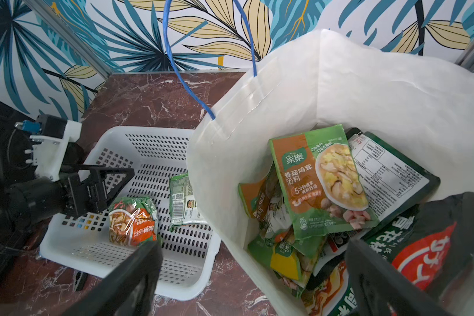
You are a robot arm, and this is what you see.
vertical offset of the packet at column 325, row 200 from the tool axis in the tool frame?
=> 11.5 cm down
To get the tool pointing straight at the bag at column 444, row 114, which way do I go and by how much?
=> 22.1 cm right, 0.9 cm up
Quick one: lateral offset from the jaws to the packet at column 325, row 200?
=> 10.5 cm right
